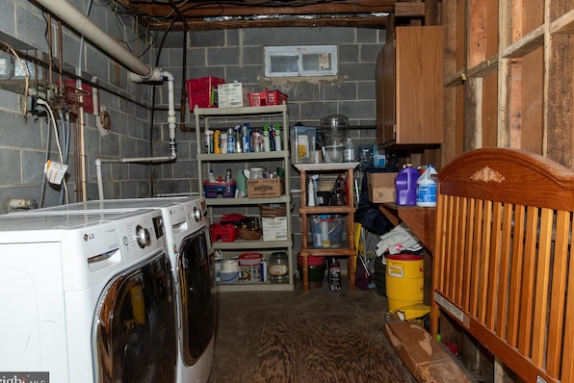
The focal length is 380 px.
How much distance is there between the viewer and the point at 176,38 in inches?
142

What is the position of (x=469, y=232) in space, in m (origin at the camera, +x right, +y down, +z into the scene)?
(0.72, 0.16, 1.48)

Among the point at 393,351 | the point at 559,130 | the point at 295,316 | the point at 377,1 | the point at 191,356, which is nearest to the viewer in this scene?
the point at 559,130

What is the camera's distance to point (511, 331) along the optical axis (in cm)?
118

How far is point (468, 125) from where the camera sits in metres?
1.87

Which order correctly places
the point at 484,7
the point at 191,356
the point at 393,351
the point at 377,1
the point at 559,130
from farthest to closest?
the point at 377,1 → the point at 393,351 → the point at 484,7 → the point at 191,356 → the point at 559,130

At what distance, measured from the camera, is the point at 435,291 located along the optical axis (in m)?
1.79

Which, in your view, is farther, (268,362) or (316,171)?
(316,171)

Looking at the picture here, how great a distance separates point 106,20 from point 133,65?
38cm

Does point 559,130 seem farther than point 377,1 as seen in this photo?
No

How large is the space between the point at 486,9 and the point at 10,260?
2101 millimetres

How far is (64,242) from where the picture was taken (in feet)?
2.91

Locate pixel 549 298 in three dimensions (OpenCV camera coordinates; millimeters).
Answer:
(902, 369, 1298)

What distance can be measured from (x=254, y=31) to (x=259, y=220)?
1.80 meters

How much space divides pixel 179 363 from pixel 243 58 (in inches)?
115

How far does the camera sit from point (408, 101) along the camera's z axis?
7.90 ft

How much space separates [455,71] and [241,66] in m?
2.10

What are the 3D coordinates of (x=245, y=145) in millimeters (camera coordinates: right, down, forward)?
(-366, -401, 3323)

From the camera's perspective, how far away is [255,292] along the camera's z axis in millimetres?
3302

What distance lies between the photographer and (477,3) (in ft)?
5.90

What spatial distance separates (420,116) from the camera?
2382mm

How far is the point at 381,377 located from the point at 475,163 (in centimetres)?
117

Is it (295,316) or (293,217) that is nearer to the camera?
(295,316)
